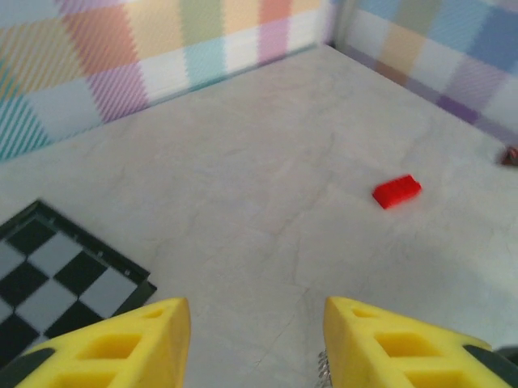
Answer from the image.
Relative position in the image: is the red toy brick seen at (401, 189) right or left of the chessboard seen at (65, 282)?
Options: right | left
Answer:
right
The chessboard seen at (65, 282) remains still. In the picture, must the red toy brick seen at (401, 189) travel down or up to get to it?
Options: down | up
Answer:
down
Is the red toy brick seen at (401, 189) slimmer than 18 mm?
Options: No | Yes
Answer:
No
